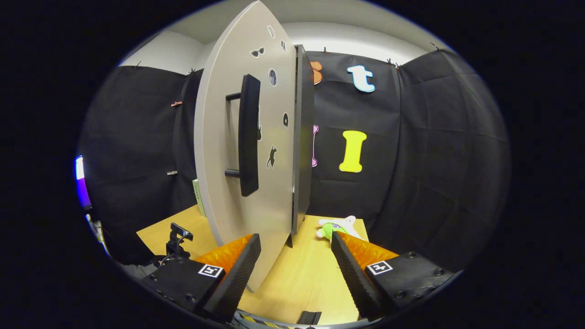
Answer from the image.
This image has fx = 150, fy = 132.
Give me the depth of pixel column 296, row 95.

It's 39.0 cm away.

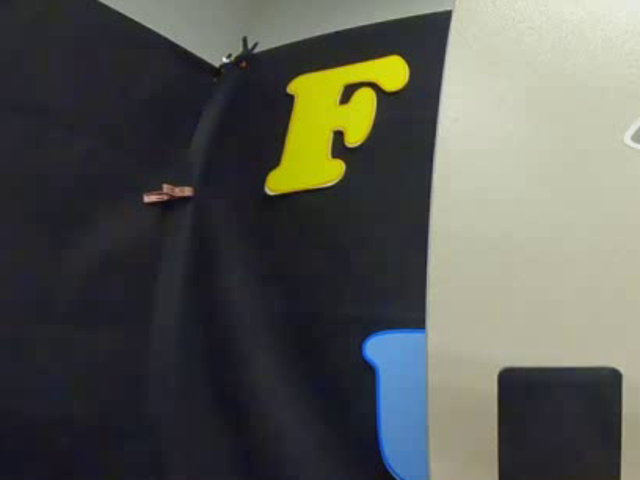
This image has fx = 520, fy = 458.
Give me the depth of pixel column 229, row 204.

It's 96.1 cm away.

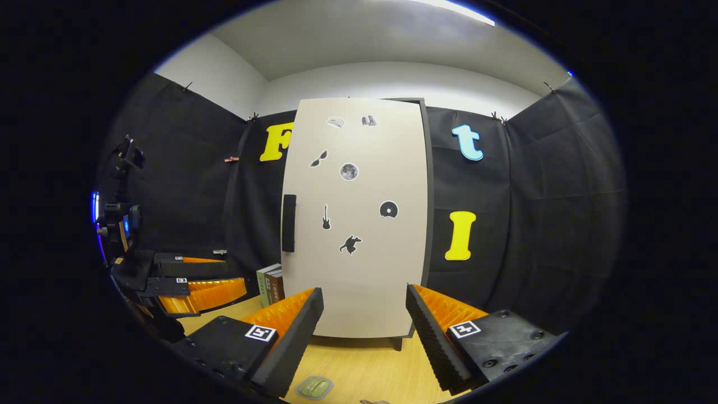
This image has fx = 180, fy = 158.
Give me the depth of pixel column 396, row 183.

It's 38.8 cm away.

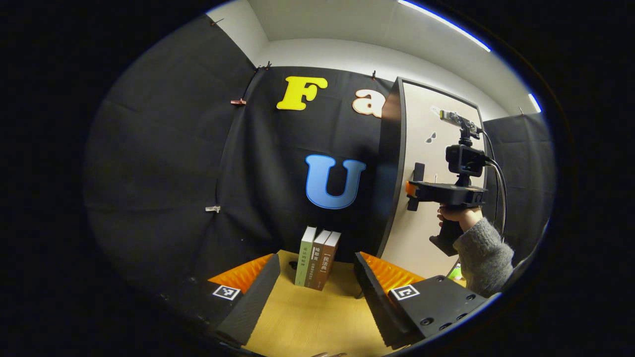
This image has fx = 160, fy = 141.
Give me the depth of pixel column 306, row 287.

It's 52.4 cm away.

